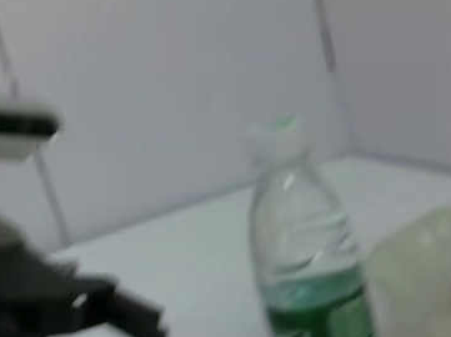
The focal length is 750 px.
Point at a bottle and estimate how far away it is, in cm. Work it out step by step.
Pixel: (315, 301)
Edge pixels: (257, 290), (361, 264)
Span in pixels = √((361 - 257)² + (290 - 264)²) = 107 px
True span ≈ 5.8 cm
Depth = focal length · true span / span in pixels = 750 · 5.8 / 107 = 40.7 cm
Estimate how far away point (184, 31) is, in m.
0.942
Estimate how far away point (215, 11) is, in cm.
95.0
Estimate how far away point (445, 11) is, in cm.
77.5
